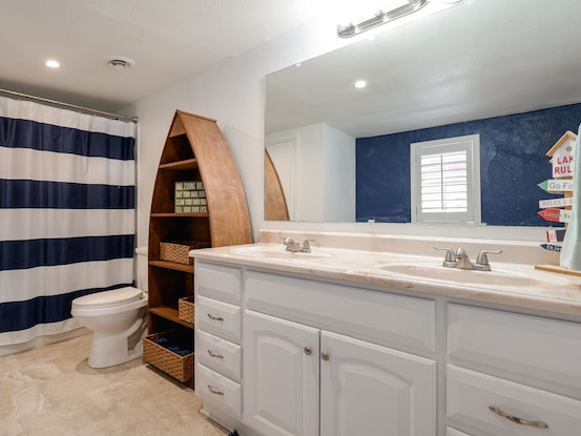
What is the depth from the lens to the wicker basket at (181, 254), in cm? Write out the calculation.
Edges: (159, 246), (209, 246)
True size parallel to the image plane: about 33.9 cm
Size in pixels = 209 - 159 = 50 px
Focal length: about 340 px
Depth = focal length * true size / size in pixels = 340 * 33.9 / 50 = 230.5 cm
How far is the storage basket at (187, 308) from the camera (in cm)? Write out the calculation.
Edges: (189, 296), (189, 323)
True size parallel to the image plane: about 16.3 cm
Size in pixels = 323 - 296 = 27 px
Depth = focal length * true size / size in pixels = 340 * 16.3 / 27 = 205.3 cm
